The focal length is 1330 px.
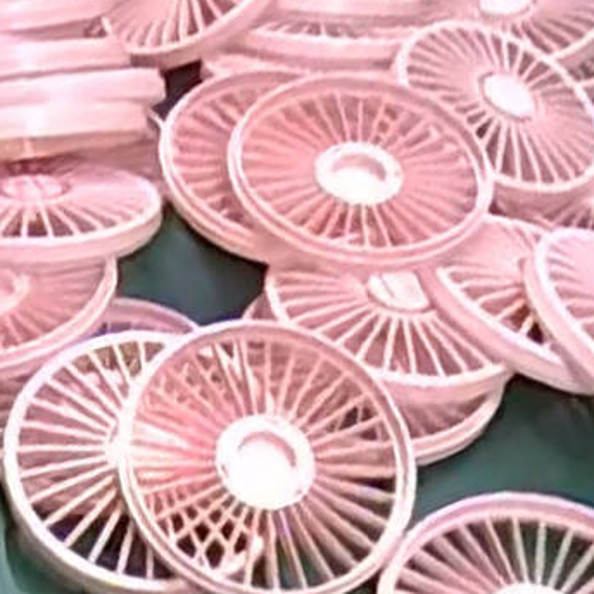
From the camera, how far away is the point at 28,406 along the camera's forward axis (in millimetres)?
401

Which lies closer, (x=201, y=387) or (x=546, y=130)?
(x=201, y=387)

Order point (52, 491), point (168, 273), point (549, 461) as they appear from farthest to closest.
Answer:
1. point (168, 273)
2. point (549, 461)
3. point (52, 491)

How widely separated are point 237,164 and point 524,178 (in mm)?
118

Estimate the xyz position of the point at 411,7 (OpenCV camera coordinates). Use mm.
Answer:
(49, -125, 603)

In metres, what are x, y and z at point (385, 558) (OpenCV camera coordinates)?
(0.026, 0.077, 0.391)

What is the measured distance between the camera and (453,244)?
45.1 centimetres

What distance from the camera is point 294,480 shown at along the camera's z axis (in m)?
0.397

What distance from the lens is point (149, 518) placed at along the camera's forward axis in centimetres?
38.0

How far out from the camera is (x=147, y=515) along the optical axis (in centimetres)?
38.0

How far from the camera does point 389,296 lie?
458 millimetres

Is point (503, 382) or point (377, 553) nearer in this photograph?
point (377, 553)

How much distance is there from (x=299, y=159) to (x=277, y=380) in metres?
0.100

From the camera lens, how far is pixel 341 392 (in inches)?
16.35

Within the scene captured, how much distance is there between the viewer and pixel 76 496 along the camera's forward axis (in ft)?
1.270

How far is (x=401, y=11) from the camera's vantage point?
586 millimetres

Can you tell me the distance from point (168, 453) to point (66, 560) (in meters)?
0.045

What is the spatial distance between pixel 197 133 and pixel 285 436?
13.9 cm

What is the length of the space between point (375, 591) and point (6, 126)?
0.196 m

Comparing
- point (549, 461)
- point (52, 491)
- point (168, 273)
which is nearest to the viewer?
point (52, 491)

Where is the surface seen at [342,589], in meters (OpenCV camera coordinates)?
(0.013, 0.084, 0.379)

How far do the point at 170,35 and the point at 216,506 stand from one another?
24.3cm

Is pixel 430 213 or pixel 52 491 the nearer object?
pixel 52 491
